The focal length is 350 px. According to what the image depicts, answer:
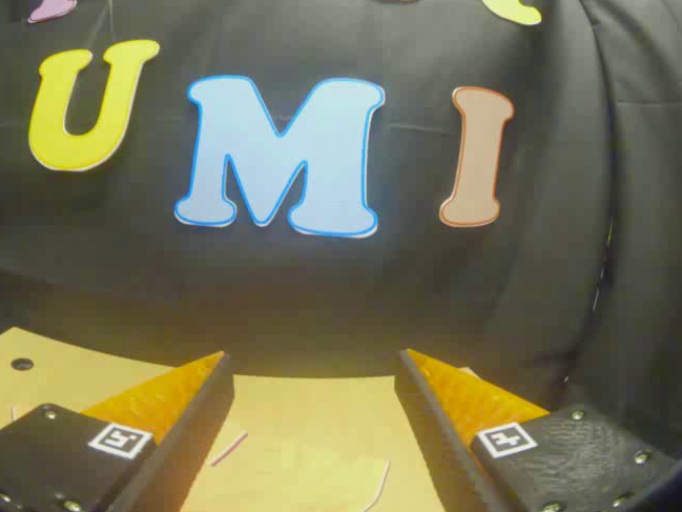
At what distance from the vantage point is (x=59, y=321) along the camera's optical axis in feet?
1.753

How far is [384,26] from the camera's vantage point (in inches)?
21.93

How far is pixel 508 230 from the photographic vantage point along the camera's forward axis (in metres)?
0.647

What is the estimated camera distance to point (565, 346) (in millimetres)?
650

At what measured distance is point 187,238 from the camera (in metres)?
0.545

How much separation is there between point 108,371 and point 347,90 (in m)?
0.770

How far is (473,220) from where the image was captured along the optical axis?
0.623m

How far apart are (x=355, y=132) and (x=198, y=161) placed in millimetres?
281

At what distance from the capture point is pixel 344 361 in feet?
2.262

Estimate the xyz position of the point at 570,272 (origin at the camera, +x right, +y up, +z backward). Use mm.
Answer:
(518, -60, -637)

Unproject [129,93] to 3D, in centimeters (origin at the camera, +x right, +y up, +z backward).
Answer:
(-41.2, 35.0, -48.9)

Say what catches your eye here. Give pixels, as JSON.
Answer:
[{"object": "shirt", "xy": [283, 491]}]

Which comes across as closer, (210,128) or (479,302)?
(210,128)

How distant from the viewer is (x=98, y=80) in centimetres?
48.3

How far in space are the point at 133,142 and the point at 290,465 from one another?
2.181 ft

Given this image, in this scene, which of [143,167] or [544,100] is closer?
[143,167]

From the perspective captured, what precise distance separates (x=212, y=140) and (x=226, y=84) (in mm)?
133
